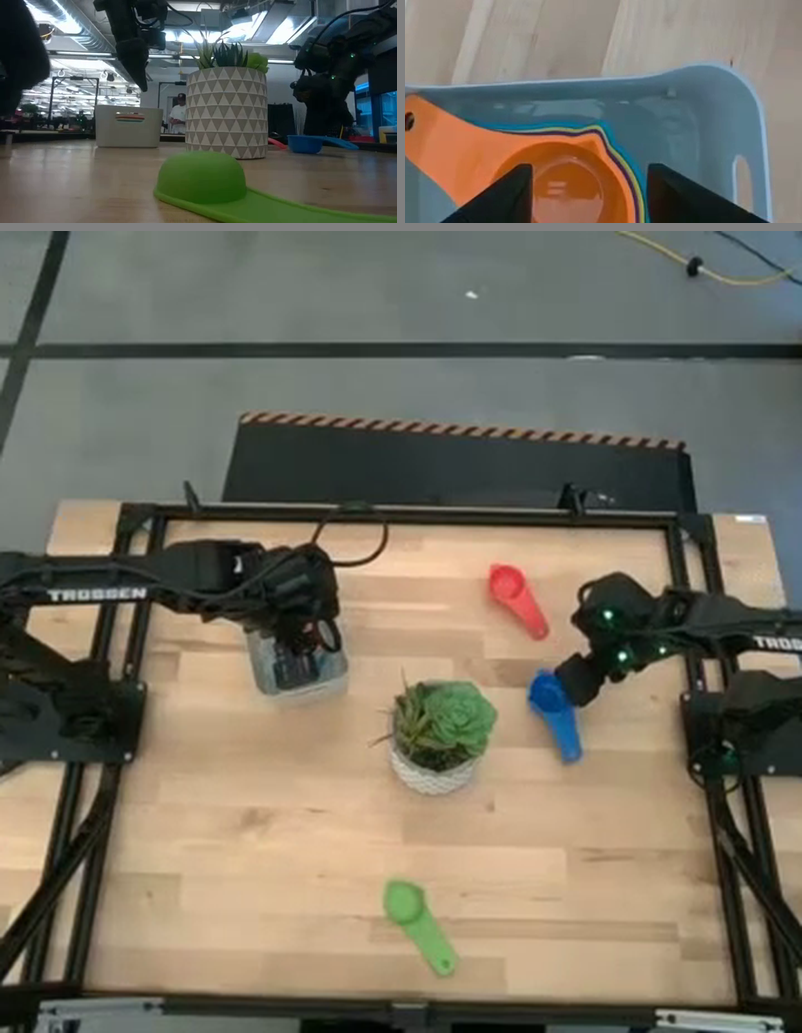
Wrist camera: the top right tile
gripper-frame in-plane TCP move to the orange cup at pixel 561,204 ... left: 1 cm, down: 4 cm
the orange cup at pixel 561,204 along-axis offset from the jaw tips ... 5 cm
